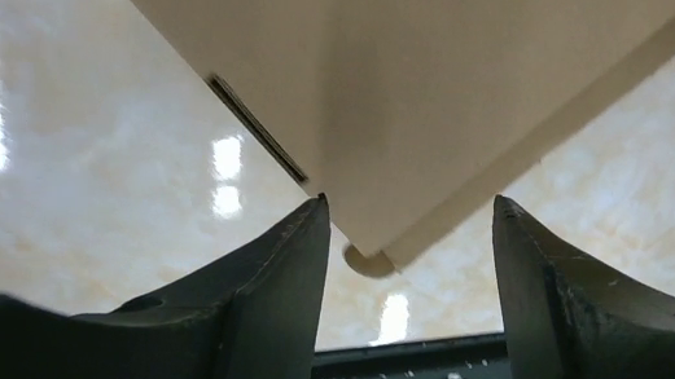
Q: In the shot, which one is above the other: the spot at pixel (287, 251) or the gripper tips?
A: the gripper tips
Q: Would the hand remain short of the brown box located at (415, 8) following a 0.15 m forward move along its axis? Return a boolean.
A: false
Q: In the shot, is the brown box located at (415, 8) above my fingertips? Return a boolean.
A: true
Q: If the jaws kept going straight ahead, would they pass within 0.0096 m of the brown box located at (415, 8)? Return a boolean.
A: false
